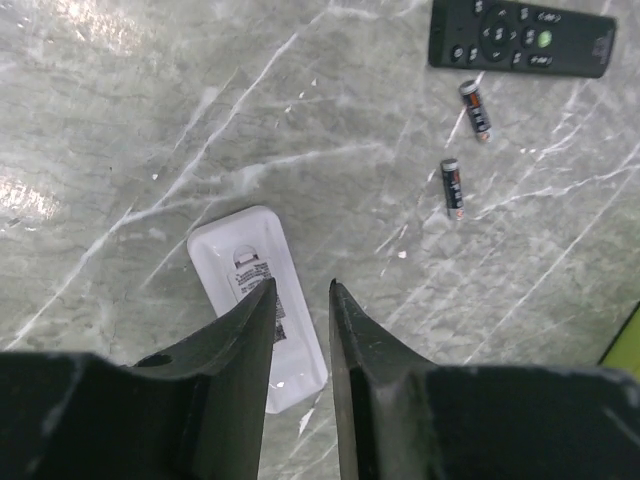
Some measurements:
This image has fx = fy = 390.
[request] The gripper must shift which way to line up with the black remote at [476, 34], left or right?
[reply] right
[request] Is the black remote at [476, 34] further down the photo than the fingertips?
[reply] no
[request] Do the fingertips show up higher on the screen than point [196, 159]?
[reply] no
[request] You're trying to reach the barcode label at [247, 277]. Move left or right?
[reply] left
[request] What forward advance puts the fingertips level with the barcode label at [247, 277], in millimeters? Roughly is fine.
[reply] 33
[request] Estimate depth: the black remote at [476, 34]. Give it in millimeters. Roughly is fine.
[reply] 222
